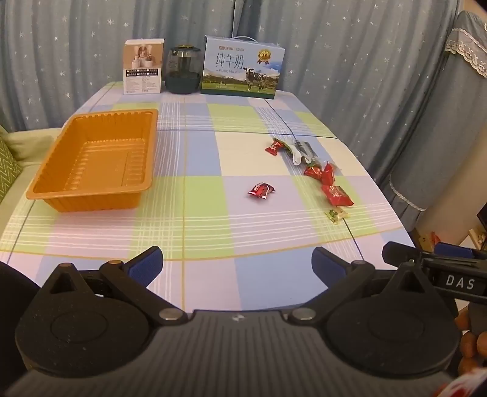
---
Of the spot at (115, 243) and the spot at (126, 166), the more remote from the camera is the spot at (126, 166).
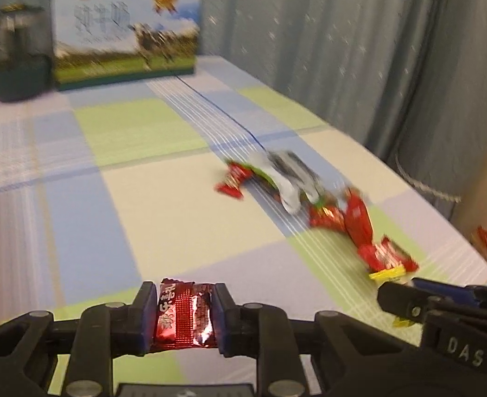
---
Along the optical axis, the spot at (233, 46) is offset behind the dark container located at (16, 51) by 463 mm.
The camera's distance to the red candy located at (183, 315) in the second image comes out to 127 mm.
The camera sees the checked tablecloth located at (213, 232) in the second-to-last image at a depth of 341 mm.
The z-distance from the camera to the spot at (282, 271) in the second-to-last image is 310 mm.
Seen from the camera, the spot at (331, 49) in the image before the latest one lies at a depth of 847 mm.
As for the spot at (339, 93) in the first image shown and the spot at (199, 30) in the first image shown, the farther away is the spot at (339, 93) in the first image shown.
